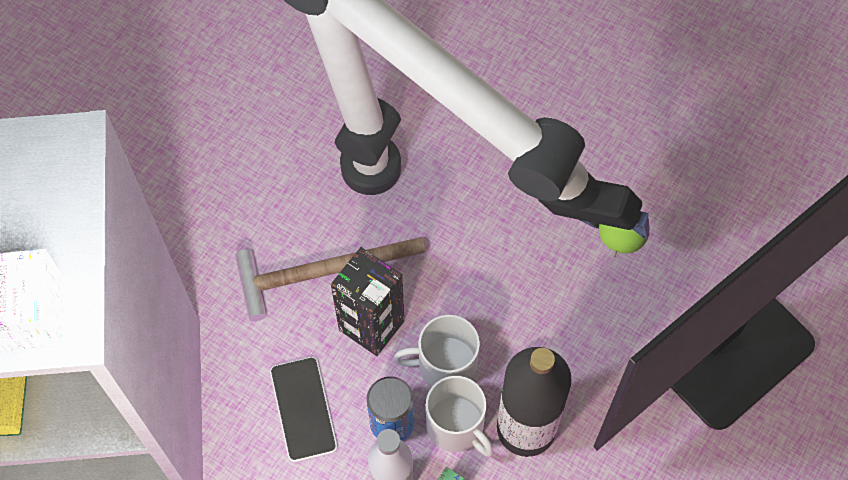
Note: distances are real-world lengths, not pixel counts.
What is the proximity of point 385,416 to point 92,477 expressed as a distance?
0.441m

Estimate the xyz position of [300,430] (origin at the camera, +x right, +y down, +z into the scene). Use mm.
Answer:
(-181, 279, 1982)

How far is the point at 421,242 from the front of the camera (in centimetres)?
208.4

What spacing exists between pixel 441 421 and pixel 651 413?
0.311 m

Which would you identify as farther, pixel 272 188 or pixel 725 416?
pixel 272 188

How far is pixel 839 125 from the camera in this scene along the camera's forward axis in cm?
219.3

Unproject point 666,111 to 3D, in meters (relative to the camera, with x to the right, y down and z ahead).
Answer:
(0.395, -0.209, 2.205)

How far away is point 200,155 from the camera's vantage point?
2176 millimetres

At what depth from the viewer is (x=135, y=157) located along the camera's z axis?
2.174 m

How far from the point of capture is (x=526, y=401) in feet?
5.759

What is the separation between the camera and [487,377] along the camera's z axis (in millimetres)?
2022

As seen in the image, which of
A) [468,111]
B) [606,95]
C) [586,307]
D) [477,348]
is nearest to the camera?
[468,111]

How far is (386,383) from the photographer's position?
1892 millimetres

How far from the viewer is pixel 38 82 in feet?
7.321

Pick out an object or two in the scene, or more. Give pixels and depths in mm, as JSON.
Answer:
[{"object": "monitor", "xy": [720, 316], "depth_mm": 1676}, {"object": "bottle", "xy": [532, 400], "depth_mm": 1751}]

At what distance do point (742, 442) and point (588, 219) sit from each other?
423 millimetres

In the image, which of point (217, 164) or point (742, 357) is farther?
point (217, 164)

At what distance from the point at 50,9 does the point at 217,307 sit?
62.6 cm
